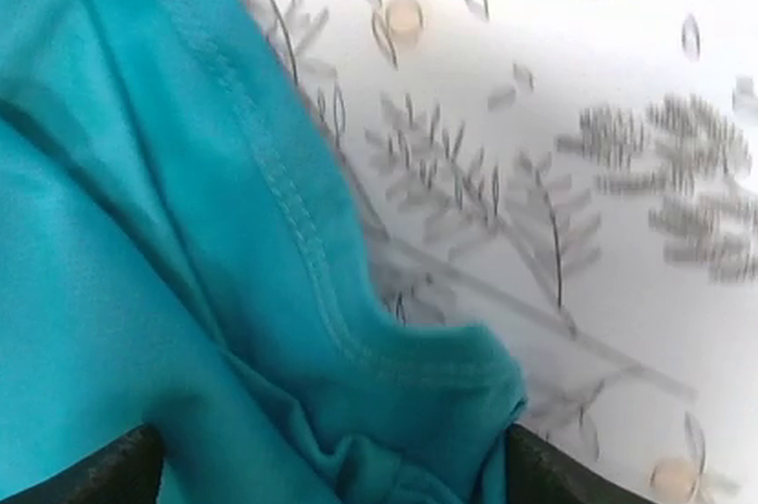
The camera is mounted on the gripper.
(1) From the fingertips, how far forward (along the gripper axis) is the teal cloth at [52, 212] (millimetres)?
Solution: approximately 33mm
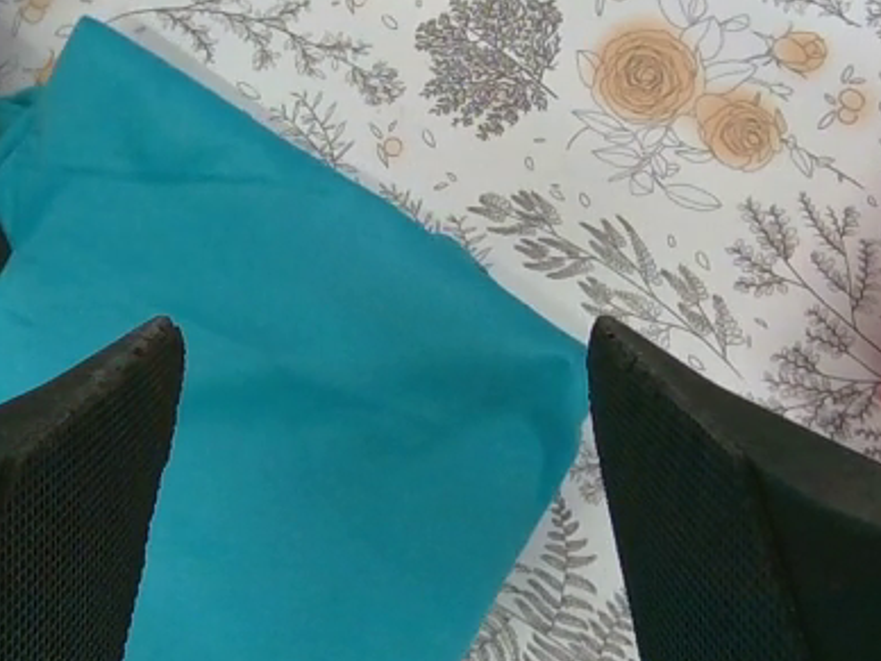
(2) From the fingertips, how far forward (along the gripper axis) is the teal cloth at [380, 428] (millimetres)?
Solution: approximately 60mm
